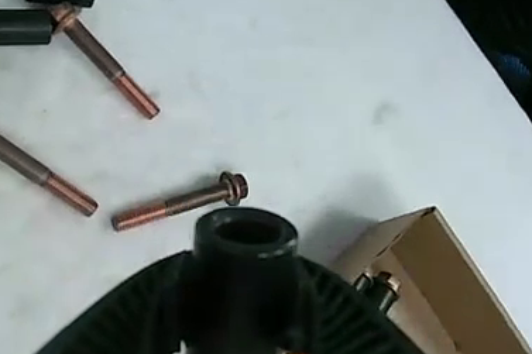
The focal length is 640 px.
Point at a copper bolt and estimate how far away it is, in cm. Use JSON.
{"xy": [65, 16], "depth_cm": 32.3}
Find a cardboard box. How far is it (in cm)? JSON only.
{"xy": [448, 309], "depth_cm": 39.2}
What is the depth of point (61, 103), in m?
0.32
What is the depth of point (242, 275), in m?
0.11
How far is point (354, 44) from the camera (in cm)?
42.6
